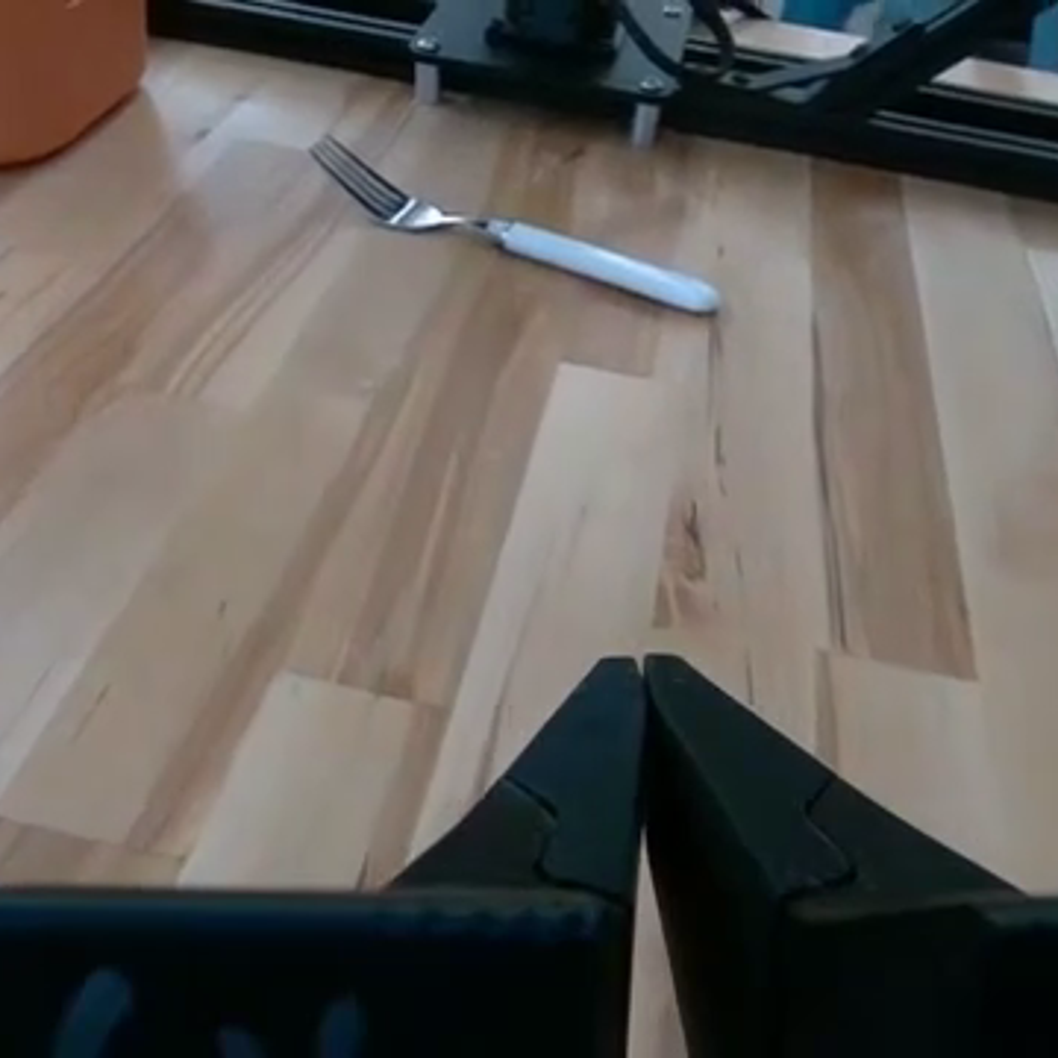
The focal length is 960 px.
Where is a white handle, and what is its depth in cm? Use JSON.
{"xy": [683, 292], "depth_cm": 35.3}
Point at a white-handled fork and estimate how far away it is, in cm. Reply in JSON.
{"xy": [401, 210], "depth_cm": 38.4}
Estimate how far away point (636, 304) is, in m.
0.357
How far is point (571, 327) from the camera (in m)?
0.342
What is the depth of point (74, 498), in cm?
26.2
